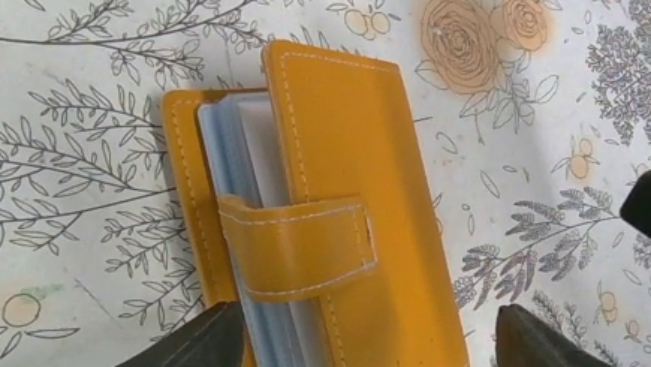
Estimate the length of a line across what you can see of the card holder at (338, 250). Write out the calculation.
True size ≈ 7.2 cm
Edge pixels: (200, 271), (433, 215)
Size in pixels = √((433 - 200)² + (271 - 215)²) = 240 px
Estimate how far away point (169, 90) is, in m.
0.185
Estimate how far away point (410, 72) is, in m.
0.236
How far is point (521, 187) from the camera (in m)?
0.260
